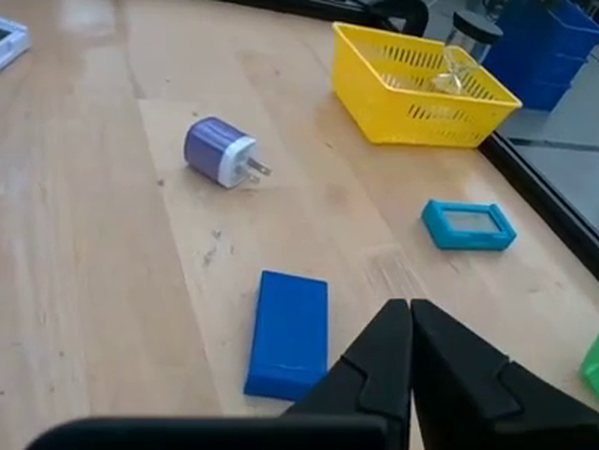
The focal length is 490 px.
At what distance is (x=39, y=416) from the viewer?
19.0 cm

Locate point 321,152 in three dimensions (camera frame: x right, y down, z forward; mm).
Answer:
(18, -55, 374)

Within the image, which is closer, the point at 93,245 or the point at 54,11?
the point at 93,245

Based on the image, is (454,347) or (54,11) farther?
(54,11)

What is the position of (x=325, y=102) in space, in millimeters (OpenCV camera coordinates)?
(25, -109, 437)

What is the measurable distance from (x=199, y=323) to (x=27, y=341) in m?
0.068

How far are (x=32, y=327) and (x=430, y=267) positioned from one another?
217 millimetres

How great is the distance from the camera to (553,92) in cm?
284.9

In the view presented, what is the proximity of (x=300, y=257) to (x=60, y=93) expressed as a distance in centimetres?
19.5

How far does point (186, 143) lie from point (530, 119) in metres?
2.908

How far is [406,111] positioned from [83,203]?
240 millimetres

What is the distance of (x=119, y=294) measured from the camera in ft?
0.780

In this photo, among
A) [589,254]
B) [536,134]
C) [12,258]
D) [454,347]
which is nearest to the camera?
[454,347]

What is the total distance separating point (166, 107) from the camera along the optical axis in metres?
0.362

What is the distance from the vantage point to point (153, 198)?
290 millimetres

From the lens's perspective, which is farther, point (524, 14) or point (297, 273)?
point (524, 14)

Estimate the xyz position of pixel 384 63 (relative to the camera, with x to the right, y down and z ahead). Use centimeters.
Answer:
(8.2, -15.5, 46.3)

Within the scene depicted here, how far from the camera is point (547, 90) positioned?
2816 mm

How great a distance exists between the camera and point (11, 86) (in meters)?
0.331

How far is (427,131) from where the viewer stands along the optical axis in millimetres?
407

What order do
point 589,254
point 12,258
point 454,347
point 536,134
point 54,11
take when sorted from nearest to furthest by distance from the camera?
1. point 454,347
2. point 12,258
3. point 589,254
4. point 54,11
5. point 536,134

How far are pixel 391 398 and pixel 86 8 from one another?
46.9cm

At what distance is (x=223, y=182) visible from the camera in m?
0.305
